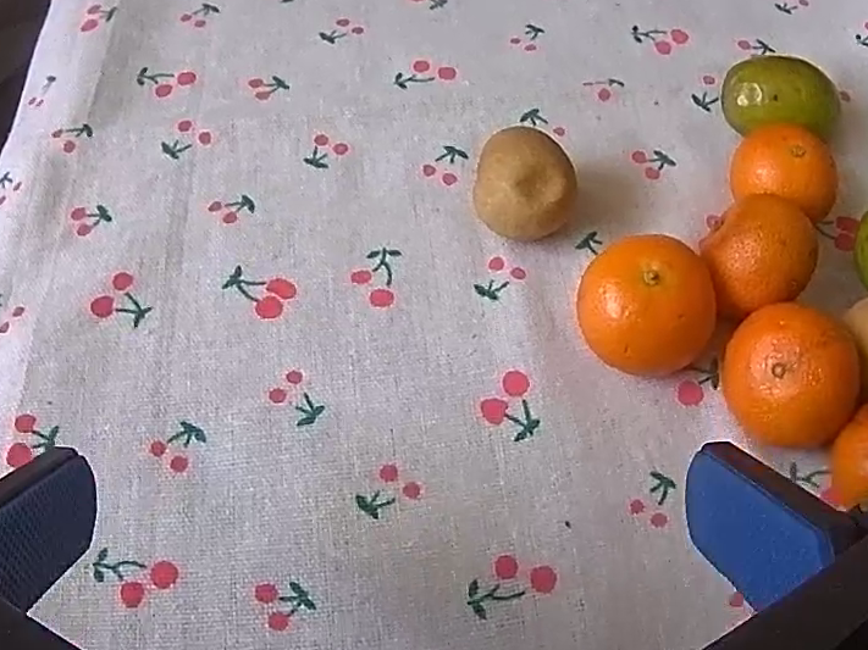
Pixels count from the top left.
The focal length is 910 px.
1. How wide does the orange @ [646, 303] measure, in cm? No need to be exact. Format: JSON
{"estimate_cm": 3}
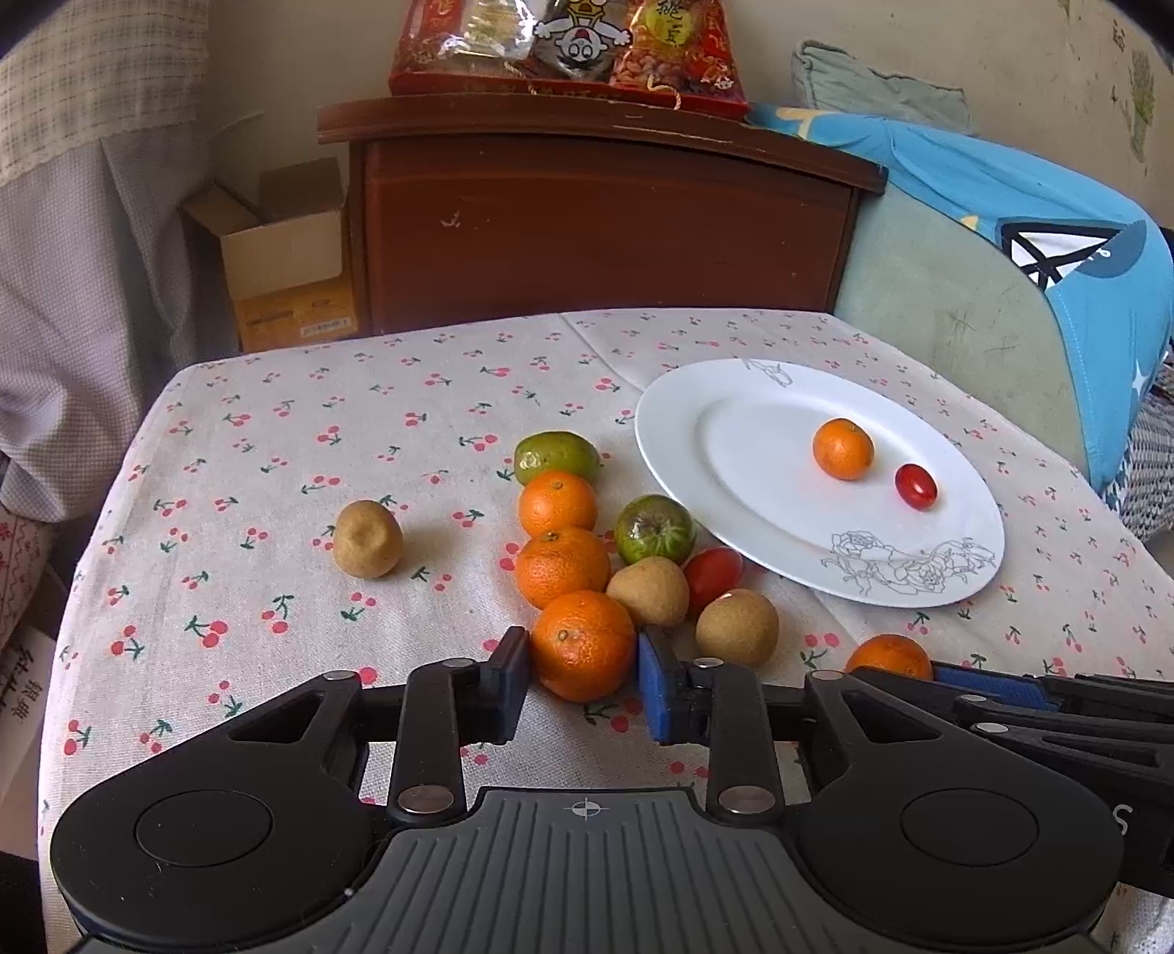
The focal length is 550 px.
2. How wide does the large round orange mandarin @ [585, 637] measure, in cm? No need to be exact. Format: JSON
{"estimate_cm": 3}
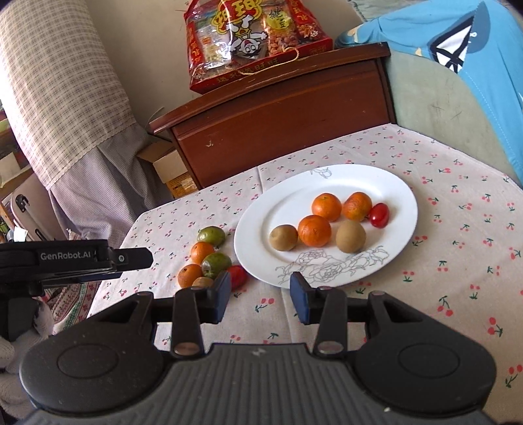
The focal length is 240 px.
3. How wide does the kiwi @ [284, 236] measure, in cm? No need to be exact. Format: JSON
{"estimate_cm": 3}
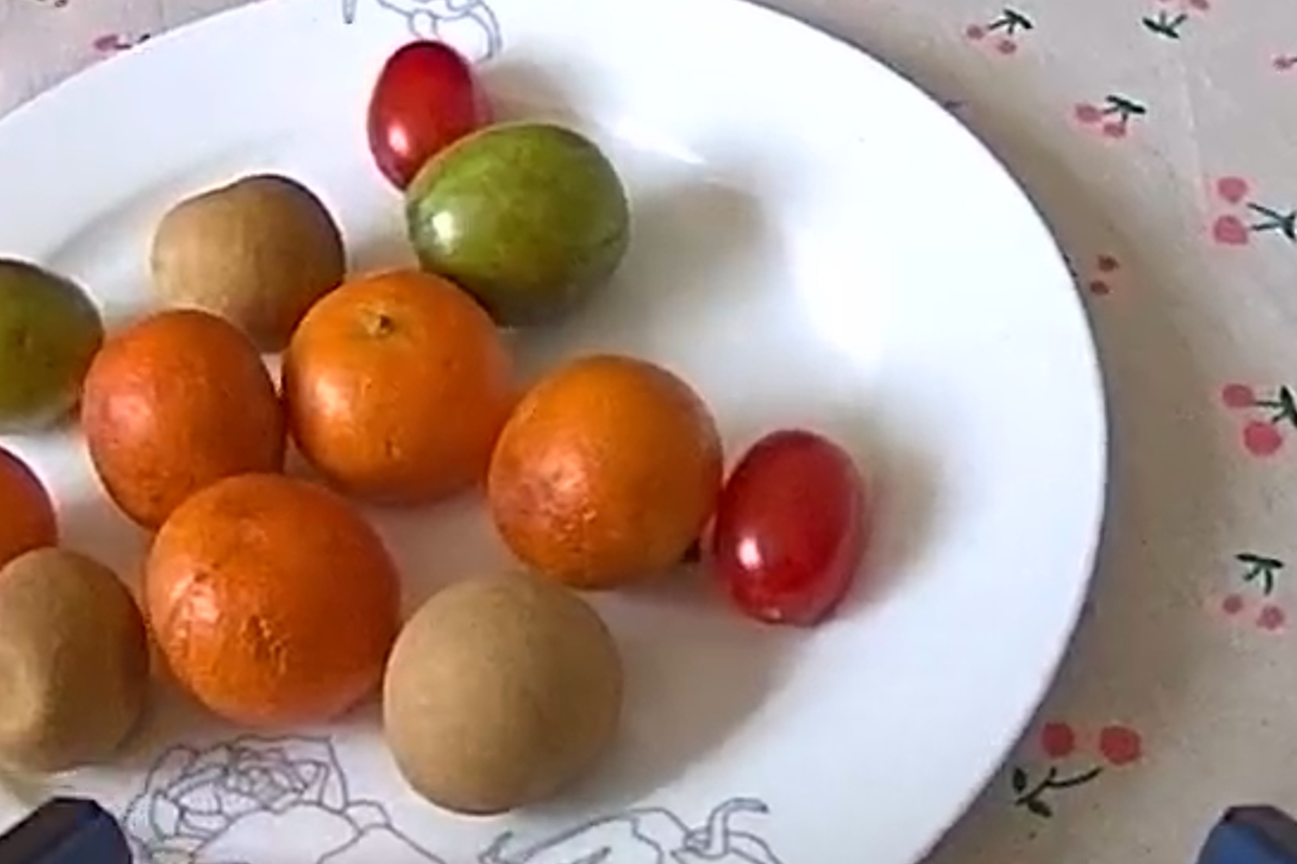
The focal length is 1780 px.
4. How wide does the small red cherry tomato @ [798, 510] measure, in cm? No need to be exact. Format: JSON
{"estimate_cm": 2}
